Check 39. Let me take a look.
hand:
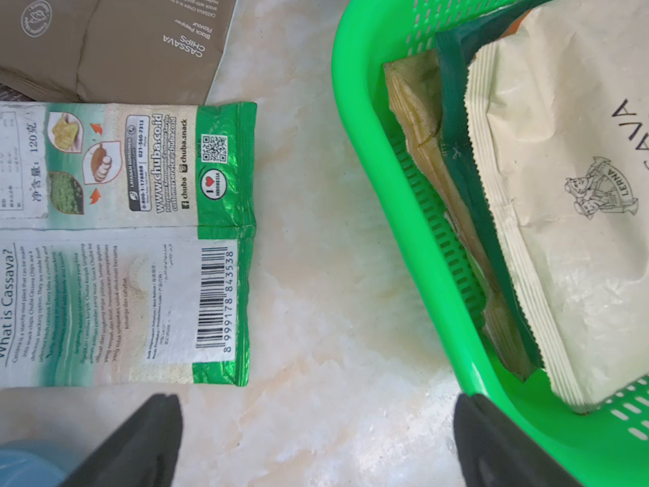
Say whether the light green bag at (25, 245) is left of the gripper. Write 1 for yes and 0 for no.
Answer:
1
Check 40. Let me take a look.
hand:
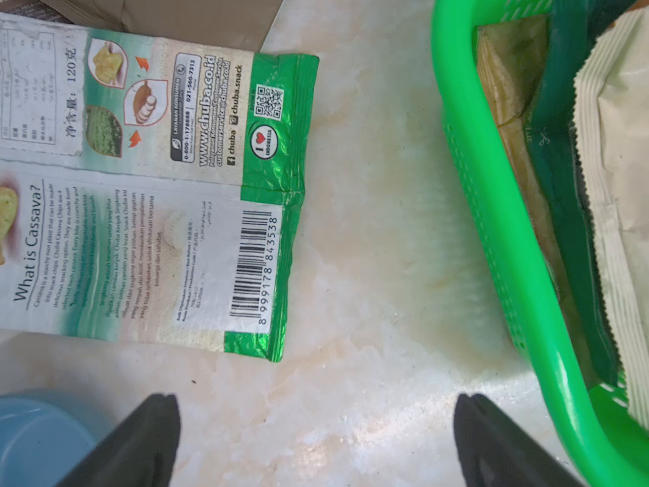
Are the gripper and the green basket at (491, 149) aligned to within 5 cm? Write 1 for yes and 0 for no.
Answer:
0
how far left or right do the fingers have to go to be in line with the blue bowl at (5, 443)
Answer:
18.0 cm left
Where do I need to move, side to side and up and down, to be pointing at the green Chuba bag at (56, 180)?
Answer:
15.5 cm left, 0.3 cm up
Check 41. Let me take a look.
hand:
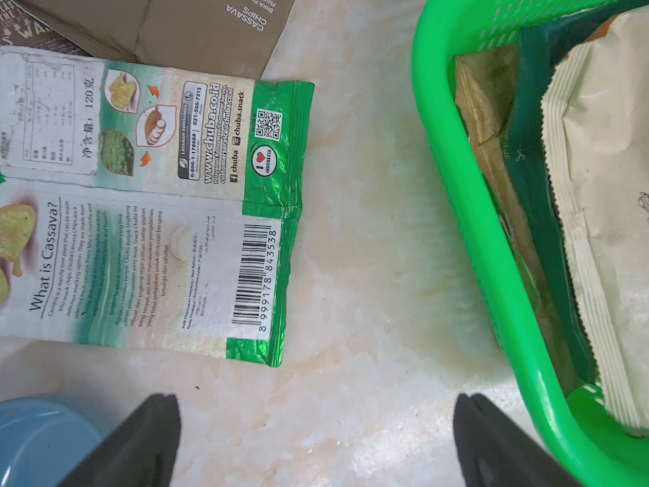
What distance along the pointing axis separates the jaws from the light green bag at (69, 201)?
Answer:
Approximately 14.9 cm
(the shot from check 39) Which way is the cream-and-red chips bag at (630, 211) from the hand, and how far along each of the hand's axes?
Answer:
16.2 cm right, 0.8 cm up, 9.0 cm forward
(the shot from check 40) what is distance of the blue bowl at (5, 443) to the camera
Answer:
Approximately 20.6 cm
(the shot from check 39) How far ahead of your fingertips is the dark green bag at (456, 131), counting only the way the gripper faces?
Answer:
Approximately 14.1 cm
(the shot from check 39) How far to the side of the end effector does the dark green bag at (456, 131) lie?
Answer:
9.0 cm right
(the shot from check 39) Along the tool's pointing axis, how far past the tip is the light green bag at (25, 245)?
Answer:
Approximately 12.9 cm
